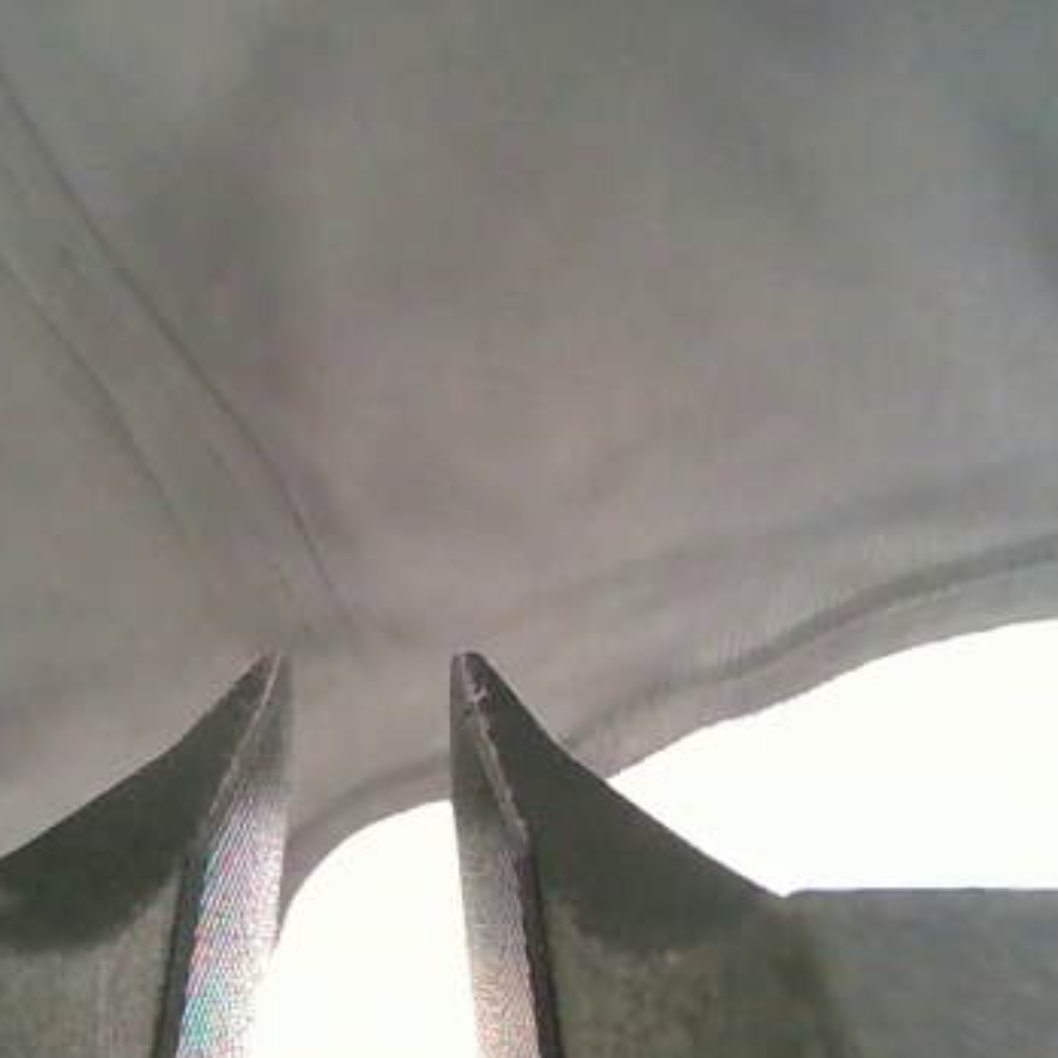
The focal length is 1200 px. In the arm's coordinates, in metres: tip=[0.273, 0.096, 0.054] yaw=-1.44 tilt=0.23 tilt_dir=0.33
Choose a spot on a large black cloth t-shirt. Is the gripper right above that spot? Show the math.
Large black cloth t-shirt: at (34, 250)
Spot straight below the gripper: (383, 481)
Offset right in the image ≈ -0.048 m
Offset up in the image ≈ 0.038 m
Image right, in the arm's axes = (cos(yaw), sin(yaw)) = (cos(-1.44), sin(-1.44)) = (0.130, -0.991)
Image up, in the arm's axes = (-sin(yaw), cos(yaw)) = (0.991, 0.130)
Move = offset right × image right + offset up × image up = -0.048 × (0.130, -0.991) + 0.038 × (0.991, 0.130) = (0.031, 0.053) m
Goal = tip + move = (0.273, 0.096) + (0.031, 0.053) = (0.304, 0.149) m
Length of the move = √(0.031² + 0.053²) = 0.061 m
Lined up (within 0.02 m)? 0.061 ≥ 0.02, so no
